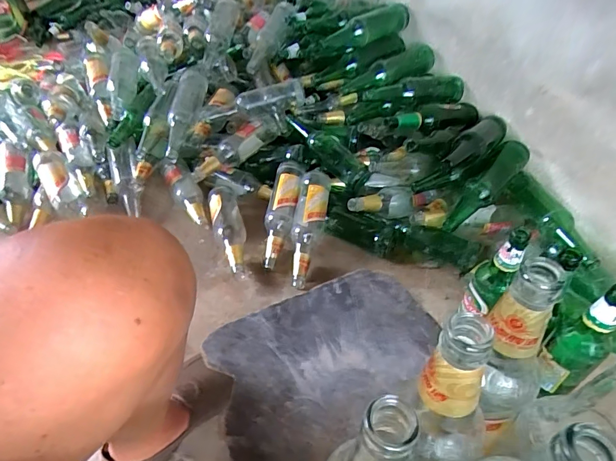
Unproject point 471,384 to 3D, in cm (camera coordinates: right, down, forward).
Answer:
(9.2, 8.6, 23.0)

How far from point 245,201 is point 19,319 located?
2.737 feet

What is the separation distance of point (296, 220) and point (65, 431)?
0.669 meters

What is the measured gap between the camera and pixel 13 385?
0.703 ft

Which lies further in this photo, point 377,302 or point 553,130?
point 553,130

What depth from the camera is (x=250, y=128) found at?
1.044 m

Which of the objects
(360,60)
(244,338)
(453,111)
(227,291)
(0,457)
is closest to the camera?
(0,457)

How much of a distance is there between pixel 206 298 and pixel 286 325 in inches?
13.61

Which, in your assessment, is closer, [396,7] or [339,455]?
[339,455]

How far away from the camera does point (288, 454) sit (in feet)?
1.382

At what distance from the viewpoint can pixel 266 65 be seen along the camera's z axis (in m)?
1.160

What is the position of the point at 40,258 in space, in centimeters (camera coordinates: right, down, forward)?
(-14.6, 1.5, 22.3)

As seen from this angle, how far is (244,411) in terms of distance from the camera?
17.87 inches

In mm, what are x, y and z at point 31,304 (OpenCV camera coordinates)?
(-144, 38, 213)

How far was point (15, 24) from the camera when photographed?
6.641 feet

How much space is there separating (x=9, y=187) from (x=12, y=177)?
0.028 metres

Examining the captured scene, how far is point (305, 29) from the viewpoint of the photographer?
1048 millimetres

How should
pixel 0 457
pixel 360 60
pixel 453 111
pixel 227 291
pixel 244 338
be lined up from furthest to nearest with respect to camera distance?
pixel 360 60 → pixel 453 111 → pixel 227 291 → pixel 244 338 → pixel 0 457

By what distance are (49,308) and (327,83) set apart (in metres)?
0.950

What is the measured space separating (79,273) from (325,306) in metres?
0.379

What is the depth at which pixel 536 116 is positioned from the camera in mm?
886

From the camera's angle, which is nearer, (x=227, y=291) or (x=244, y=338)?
(x=244, y=338)

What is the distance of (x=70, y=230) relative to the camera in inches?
9.48
